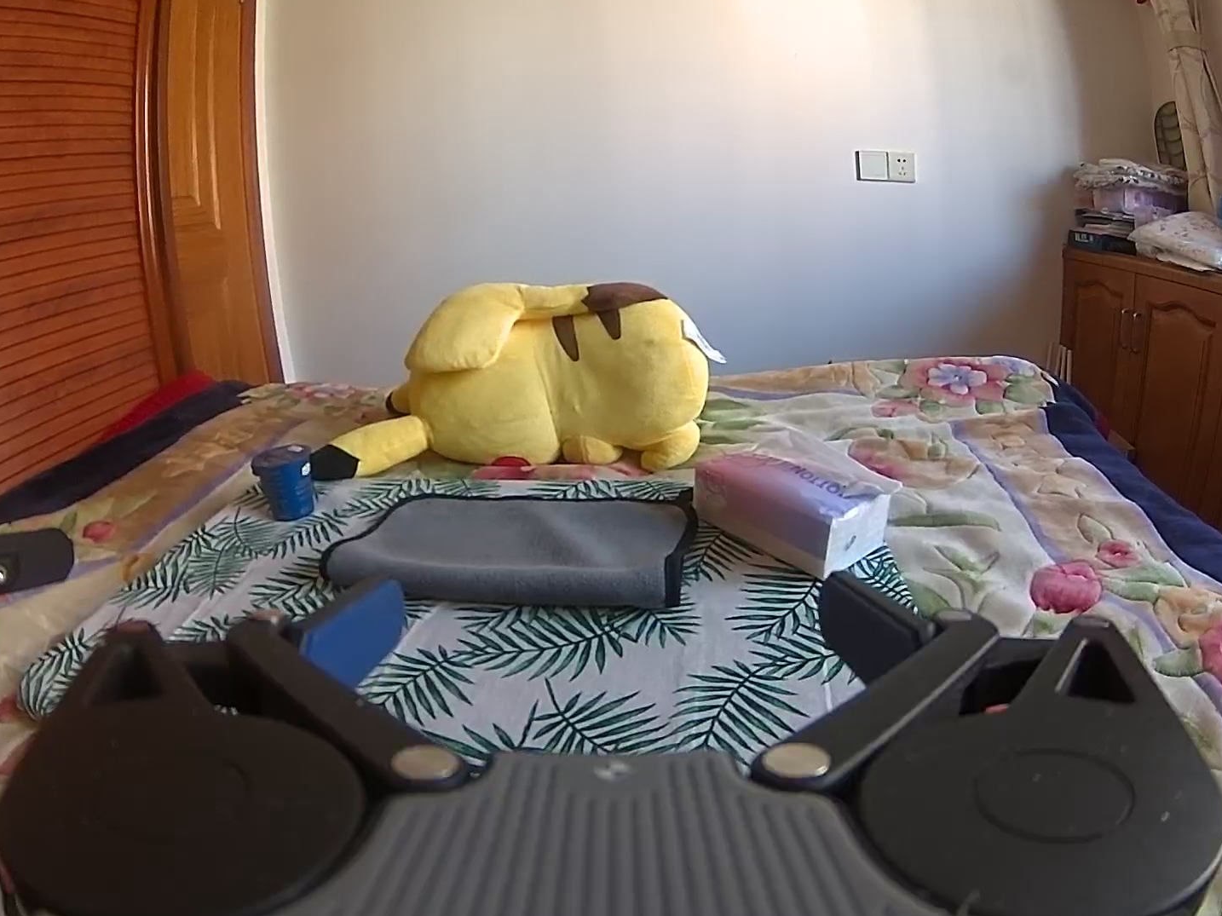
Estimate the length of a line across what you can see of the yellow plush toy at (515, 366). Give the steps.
Physical size ≈ 21.2 cm
Endpoints: (513, 284), (518, 456)
Apparent size = √((518 − 513)² + (456 − 284)²) = 172 px
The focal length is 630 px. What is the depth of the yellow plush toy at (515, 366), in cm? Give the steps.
Depth = focal length × physical size / apparent size = 630 × 21.2 / 172 = 77.7 cm
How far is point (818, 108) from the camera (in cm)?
147.3
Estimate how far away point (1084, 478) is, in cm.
58.8
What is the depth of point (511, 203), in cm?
167.9
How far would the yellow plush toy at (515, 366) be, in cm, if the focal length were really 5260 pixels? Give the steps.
Depth = focal length × physical size / apparent size = 5260 × 21.2 / 172 = 648.3 cm
